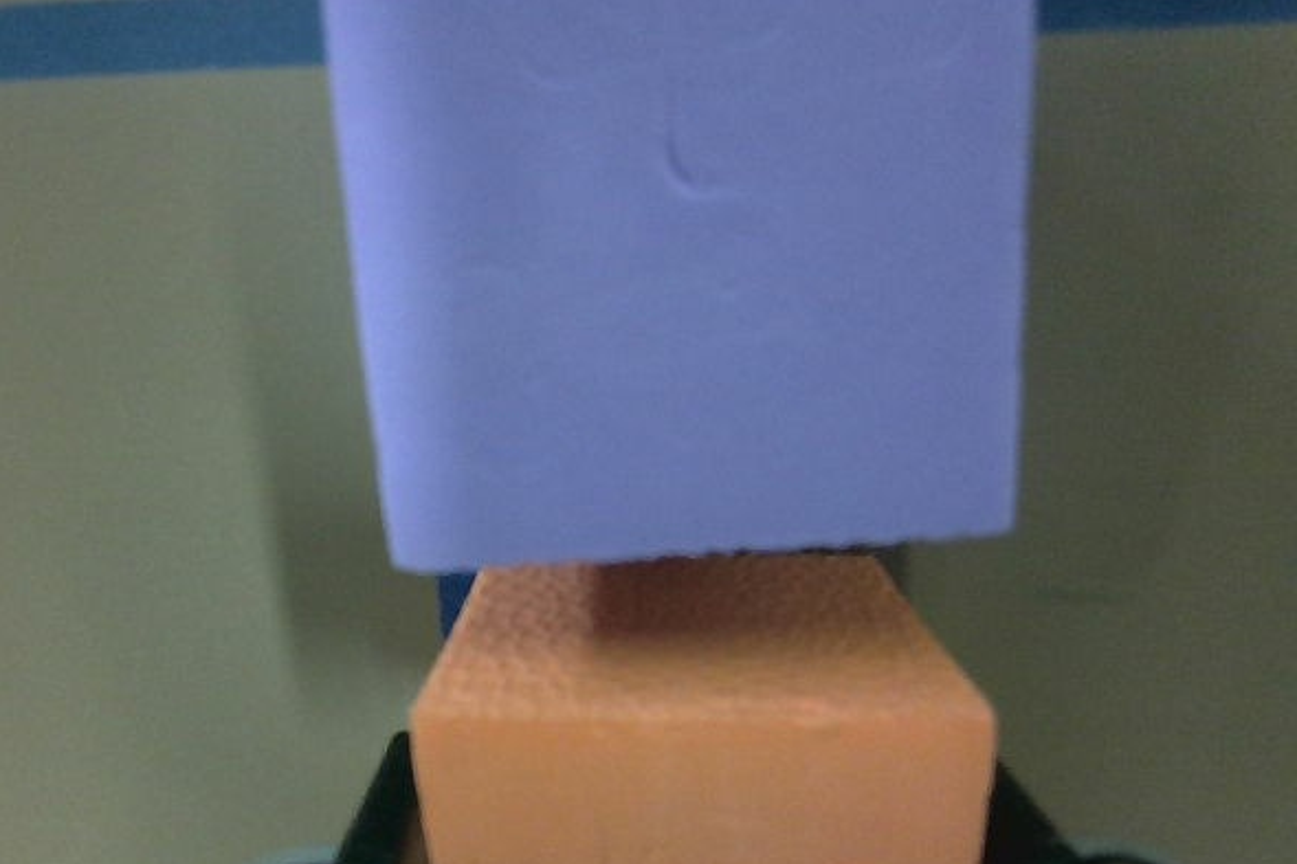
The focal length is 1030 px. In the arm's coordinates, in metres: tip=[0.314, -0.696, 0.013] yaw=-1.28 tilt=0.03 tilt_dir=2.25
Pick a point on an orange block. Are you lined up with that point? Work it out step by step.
Orange block: pixel (704, 832)
Going straight down, the gripper lands at: (685, 769)
Error right in the image ~ 0.001 m
Error up in the image ~ 0.017 m, ignoring height (the point only appears below the landing spot because of the viewpoint)
Image right, in the arm's axes = (cos(yaw), sin(yaw)) = (cos(-1.28), sin(-1.28)) = (0.287, -0.958)
Image up, in the arm's axes = (-sin(yaw), cos(yaw)) = (0.958, 0.287)
Move = error right * image right + error up * image up = 0.001 * (0.287, -0.958) + 0.017 * (0.958, 0.287) = (0.017, 0.004) m
New position = tip + move = (0.314, -0.696) + (0.017, 0.004) = (0.331, -0.692) m
Length of the move = sqrt(0.017**2 + 0.004**2) = 0.017 m
Lined up (within 0.02 m)? 0.017 < 0.02, so yes
